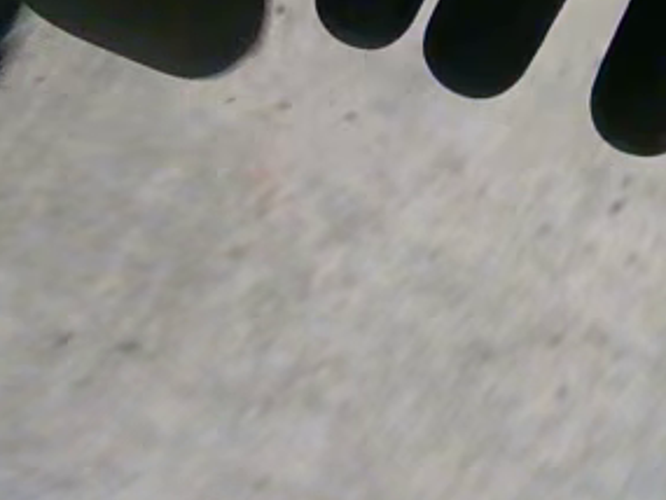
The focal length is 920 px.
Q: What depth does the camera see the spot at pixel [639, 300] at?
A: 513mm
Q: Give me the range from the camera to the spot at pixel [417, 398].
A: 518mm
Q: dist the spot at pixel [536, 96] to the spot at pixel [639, 300]?
A: 127mm
Q: Camera distance of the spot at pixel [297, 332]?
A: 526mm
Q: How far from the camera would you say the spot at pixel [536, 96] is?
A: 525mm
Q: If I'm looking through this camera, how far away is the spot at pixel [519, 398]?
A: 514mm
Q: How far away from the viewer does the spot at pixel [538, 89] sit?
A: 525mm
